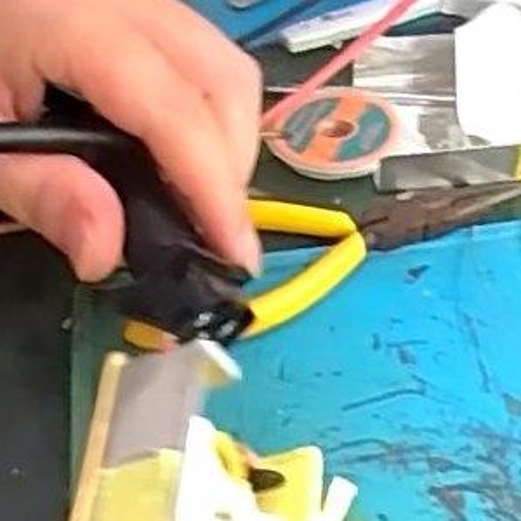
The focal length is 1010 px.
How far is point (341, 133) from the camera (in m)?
0.33
